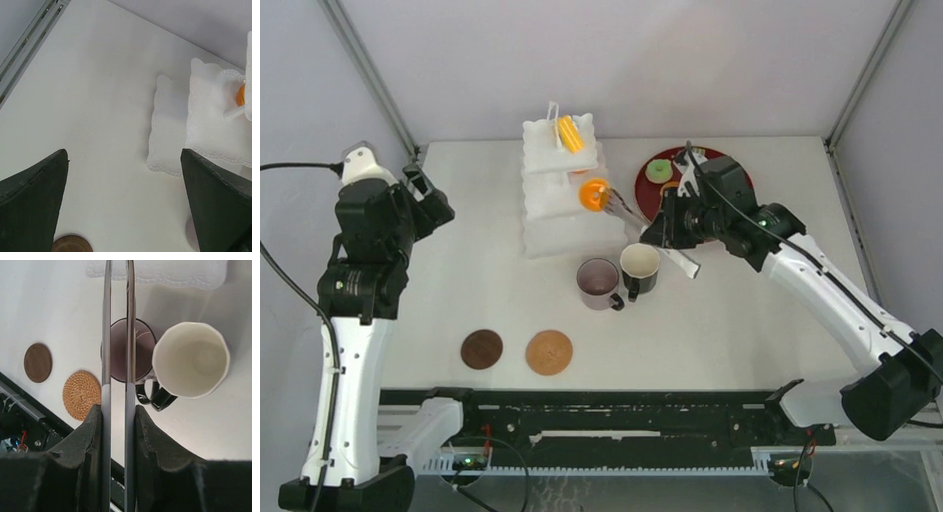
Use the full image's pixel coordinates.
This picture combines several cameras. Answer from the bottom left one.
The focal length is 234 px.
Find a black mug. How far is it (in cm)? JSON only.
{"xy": [191, 360], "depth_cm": 34.5}
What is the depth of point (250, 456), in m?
0.33
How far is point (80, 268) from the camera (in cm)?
45.9
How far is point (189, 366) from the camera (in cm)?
33.7
